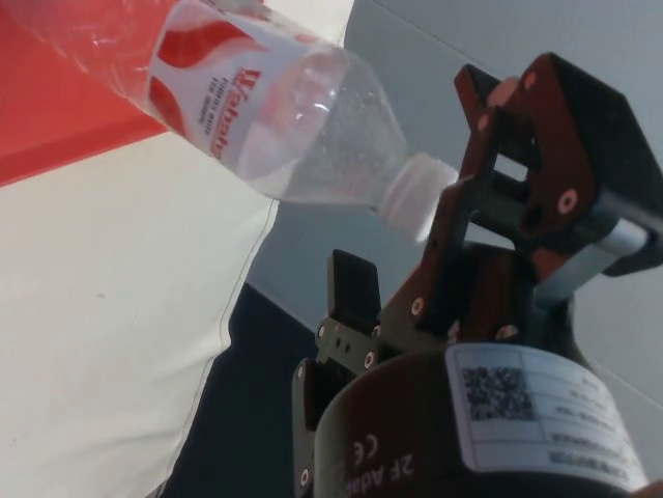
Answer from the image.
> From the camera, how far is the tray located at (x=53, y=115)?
Around 355 mm.
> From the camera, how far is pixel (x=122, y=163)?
Around 445 mm.
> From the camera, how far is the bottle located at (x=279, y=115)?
Around 235 mm.
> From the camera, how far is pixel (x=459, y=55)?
Around 978 mm.
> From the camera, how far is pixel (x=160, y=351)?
Around 725 mm.
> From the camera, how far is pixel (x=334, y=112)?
Around 232 mm.
